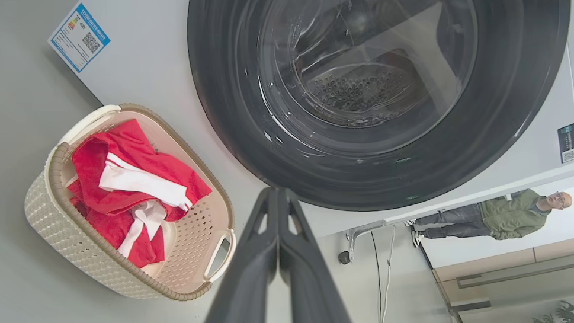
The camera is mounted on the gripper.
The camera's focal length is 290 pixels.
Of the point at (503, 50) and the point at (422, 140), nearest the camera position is the point at (503, 50).
